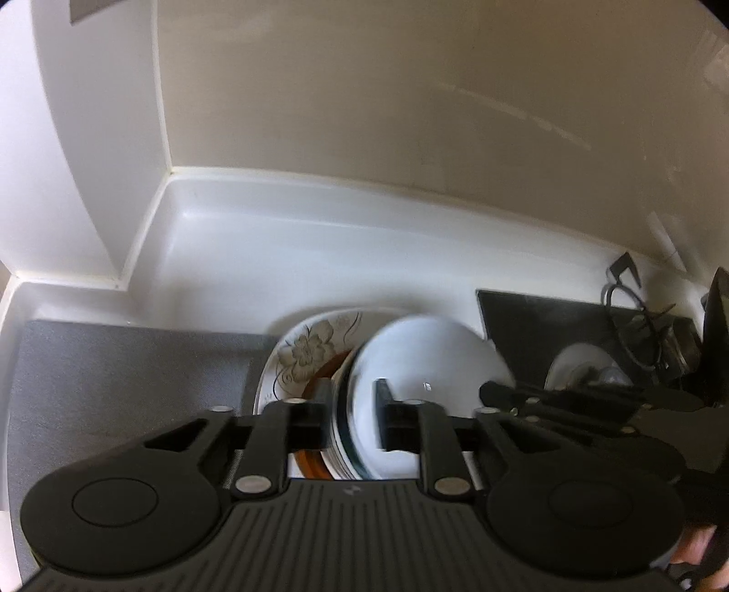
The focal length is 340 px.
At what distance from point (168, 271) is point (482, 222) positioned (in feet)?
1.237

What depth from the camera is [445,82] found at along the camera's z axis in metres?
0.257

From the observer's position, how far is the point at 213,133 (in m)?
0.294

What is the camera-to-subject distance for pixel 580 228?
1.392ft

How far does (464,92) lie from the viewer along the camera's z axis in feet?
0.868

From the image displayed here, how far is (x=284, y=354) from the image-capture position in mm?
259

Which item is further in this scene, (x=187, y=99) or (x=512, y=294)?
(x=512, y=294)

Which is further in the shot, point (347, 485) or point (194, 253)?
point (194, 253)

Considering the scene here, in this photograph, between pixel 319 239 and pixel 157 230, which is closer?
pixel 157 230

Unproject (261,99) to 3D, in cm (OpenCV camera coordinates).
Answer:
(-9.5, -19.4, 26.9)

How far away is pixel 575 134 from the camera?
0.288 m

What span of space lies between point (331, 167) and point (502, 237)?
0.246m

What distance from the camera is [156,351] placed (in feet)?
0.851

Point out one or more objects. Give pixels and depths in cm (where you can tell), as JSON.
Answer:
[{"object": "brown dish", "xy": [332, 366]}, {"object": "floral plate", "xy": [305, 350], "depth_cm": 26.7}, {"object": "white bowl", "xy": [423, 359]}, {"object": "grey mat", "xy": [114, 378], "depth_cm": 23.5}]

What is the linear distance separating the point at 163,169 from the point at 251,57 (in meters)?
0.150

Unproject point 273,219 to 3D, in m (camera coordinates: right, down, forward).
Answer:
(-0.104, -0.098, 0.379)

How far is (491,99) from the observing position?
10.57 inches

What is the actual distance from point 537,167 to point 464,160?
0.315ft
